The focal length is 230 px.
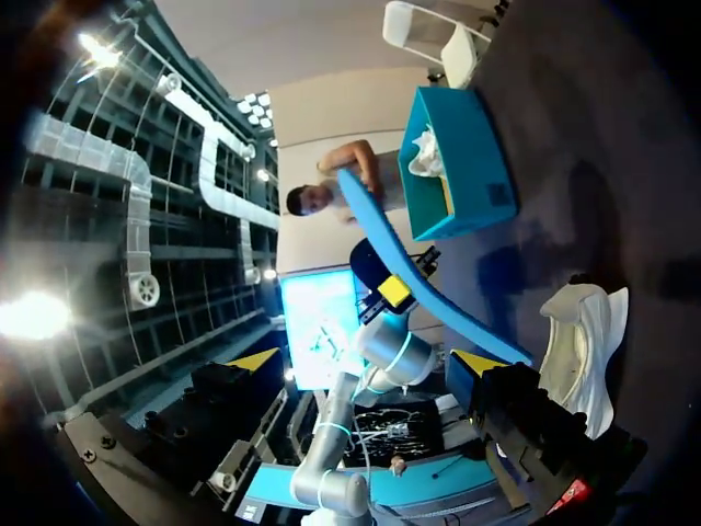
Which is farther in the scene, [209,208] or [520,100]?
[209,208]

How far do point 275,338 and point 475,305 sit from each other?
19.698 ft

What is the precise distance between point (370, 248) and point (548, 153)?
320 mm

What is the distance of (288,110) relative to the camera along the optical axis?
1921 mm

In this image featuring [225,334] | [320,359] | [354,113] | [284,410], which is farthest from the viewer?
[284,410]

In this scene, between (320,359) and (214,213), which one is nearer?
(320,359)

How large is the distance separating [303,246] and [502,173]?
75.92 inches

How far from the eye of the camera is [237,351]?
14.373 feet

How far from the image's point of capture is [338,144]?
7.401 feet

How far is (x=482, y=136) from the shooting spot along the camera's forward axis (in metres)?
0.359

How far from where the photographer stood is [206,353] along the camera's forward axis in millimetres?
3797

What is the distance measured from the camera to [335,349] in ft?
6.182

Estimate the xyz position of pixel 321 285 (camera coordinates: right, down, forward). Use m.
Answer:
(-0.379, 0.134, 1.924)

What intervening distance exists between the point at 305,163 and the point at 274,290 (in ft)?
14.199

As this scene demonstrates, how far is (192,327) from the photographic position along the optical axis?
11.592ft

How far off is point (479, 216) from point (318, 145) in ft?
7.874

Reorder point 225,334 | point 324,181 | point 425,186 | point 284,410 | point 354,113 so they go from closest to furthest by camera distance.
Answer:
point 425,186
point 324,181
point 354,113
point 225,334
point 284,410

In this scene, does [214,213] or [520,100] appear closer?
[520,100]

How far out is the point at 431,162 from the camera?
0.535 metres

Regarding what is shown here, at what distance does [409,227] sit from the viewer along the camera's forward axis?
2092 millimetres

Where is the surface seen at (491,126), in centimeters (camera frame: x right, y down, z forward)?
(25.9, -29.7, 35.9)

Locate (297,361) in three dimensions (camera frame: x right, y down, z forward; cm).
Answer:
(-61.2, 81.1, 187.2)

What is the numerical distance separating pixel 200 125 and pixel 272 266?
13.370ft
